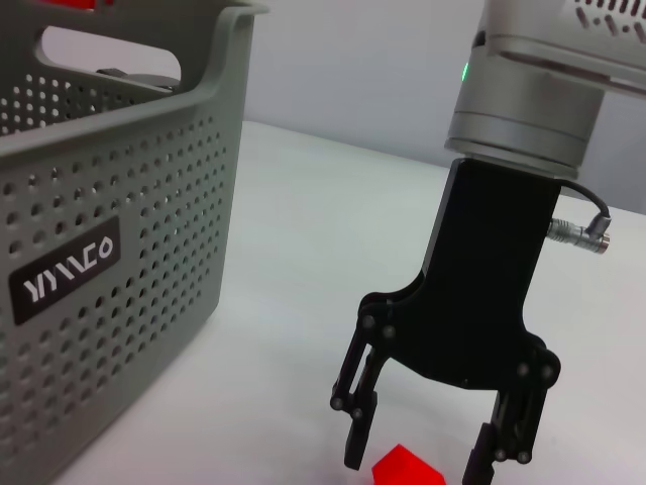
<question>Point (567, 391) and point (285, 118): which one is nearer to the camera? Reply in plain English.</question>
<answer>The nearer one is point (567, 391).</answer>
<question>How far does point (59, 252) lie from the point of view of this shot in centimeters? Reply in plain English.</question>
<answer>Estimated at 22.4 centimetres.</answer>
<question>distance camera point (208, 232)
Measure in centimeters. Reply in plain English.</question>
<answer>Point (208, 232) sits about 34.7 centimetres away.</answer>
